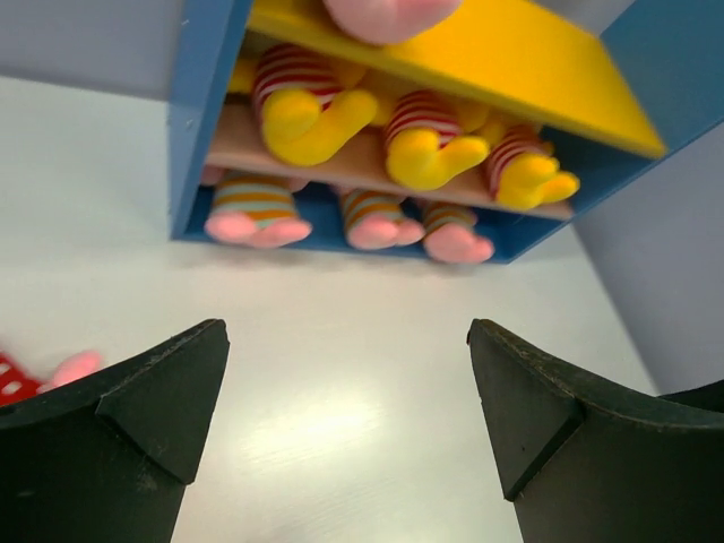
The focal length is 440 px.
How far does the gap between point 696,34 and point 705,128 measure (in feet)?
0.351

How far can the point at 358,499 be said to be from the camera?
0.433 meters

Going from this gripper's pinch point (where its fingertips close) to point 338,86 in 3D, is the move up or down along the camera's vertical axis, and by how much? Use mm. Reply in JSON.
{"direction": "up", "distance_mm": 179}

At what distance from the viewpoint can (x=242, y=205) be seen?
1.461 feet

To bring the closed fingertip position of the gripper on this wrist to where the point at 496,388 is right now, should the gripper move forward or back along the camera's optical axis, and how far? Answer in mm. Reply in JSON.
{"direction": "back", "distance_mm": 28}

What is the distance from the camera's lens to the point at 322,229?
0.556 metres

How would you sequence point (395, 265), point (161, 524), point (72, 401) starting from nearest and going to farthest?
point (72, 401)
point (161, 524)
point (395, 265)

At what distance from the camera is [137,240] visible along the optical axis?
17.75 inches

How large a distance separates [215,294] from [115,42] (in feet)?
0.956

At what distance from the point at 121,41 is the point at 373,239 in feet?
1.133

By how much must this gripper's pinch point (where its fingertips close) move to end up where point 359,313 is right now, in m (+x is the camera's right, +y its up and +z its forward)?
(-0.002, -0.027, 0.389)

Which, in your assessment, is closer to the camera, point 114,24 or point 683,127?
point 114,24

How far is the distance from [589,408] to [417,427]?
455 millimetres

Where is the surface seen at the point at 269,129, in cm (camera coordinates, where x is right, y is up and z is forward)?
(-7.8, 12.2, 36.2)

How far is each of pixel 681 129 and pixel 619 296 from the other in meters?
0.432

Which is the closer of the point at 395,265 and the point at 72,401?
the point at 72,401

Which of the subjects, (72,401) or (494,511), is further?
(494,511)

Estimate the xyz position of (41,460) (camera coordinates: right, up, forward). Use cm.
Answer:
(-4.8, -2.7, 6.5)

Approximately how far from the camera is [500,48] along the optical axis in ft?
1.368

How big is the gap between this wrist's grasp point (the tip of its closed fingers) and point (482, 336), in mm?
44

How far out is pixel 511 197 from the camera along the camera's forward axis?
1.671 ft

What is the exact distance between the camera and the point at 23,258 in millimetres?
394

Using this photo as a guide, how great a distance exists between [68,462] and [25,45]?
0.549 metres

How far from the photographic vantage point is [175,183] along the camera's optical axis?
44.8 cm

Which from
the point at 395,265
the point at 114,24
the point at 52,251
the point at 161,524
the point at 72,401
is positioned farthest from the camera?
the point at 395,265

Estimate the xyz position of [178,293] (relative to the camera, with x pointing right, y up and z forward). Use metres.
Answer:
(-0.189, -0.016, 0.446)

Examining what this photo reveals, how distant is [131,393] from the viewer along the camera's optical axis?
0.090m
